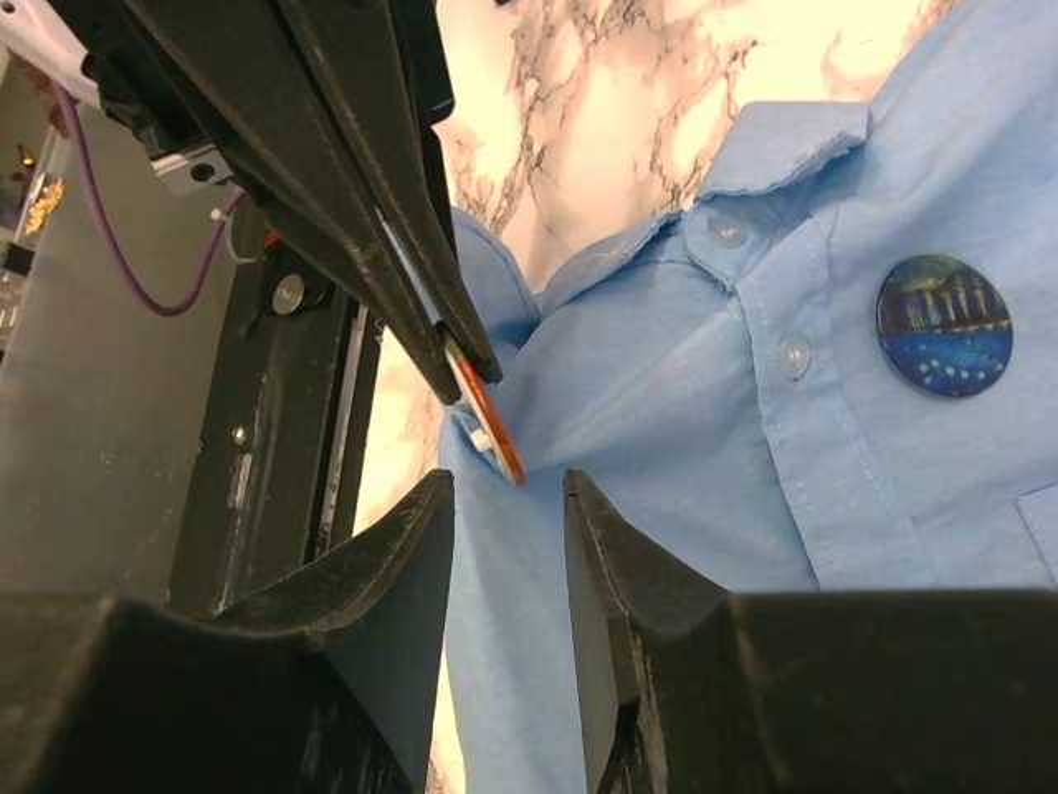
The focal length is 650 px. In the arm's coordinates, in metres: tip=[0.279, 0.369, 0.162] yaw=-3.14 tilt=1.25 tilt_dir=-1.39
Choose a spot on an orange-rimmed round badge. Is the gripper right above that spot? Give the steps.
Orange-rimmed round badge: at (490, 437)
Going straight down, the gripper lands at: (685, 548)
Offset right in the picture: about 0.001 m
Offset up in the picture: about 0.009 m
Picture right, in the arm's axes = (cos(yaw), sin(yaw)) = (cos(-3.14), sin(-3.14)) = (-1.000, -0.002)
Picture up, in the arm's axes = (-sin(yaw), cos(yaw)) = (0.002, -1.000)
Move = offset right * picture right + offset up * picture up = 0.001 * (-1.000, -0.002) + 0.009 * (0.002, -1.000) = (-0.001, -0.009) m
New position = tip + move = (0.279, 0.369) + (-0.001, -0.009) = (0.278, 0.360) m
Distance to move = sqrt((-0.001)^2 + (-0.009)^2) = 0.009 m
Lined up (within 0.02 m)? 0.009 < 0.02, so yes
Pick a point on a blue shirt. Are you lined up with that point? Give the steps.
Blue shirt: at (700, 364)
Going straight down, the gripper lands at: (685, 548)
Offset right in the picture: about 0.032 m
Offset up in the picture: about 0.045 m
Picture right, in the arm's axes = (cos(yaw), sin(yaw)) = (cos(-3.14), sin(-3.14)) = (-1.000, -0.002)
Picture up, in the arm's axes = (-sin(yaw), cos(yaw)) = (0.002, -1.000)
Move = offset right * picture right + offset up * picture up = 0.032 * (-1.000, -0.002) + 0.045 * (0.002, -1.000) = (-0.032, -0.045) m
New position = tip + move = (0.279, 0.369) + (-0.032, -0.045) = (0.247, 0.324) m
Distance to move = sqrt((-0.032)^2 + (-0.045)^2) = 0.055 m
Lined up (within 0.02 m)? 0.055 >= 0.02, so no
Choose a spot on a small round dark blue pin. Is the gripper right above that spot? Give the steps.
Small round dark blue pin: at (946, 331)
Going straight down, the gripper lands at: (685, 548)
Offset right in the picture: about 0.102 m
Offset up in the picture: about 0.056 m
Picture right, in the arm's axes = (cos(yaw), sin(yaw)) = (cos(-3.14), sin(-3.14)) = (-1.000, -0.002)
Picture up, in the arm's axes = (-sin(yaw), cos(yaw)) = (0.002, -1.000)
Move = offset right * picture right + offset up * picture up = 0.102 * (-1.000, -0.002) + 0.056 * (0.002, -1.000) = (-0.102, -0.056) m
New position = tip + move = (0.279, 0.369) + (-0.102, -0.056) = (0.177, 0.313) m
Distance to move = sqrt((-0.102)^2 + (-0.056)^2) = 0.116 m
Lined up (within 0.02 m)? 0.116 >= 0.02, so no
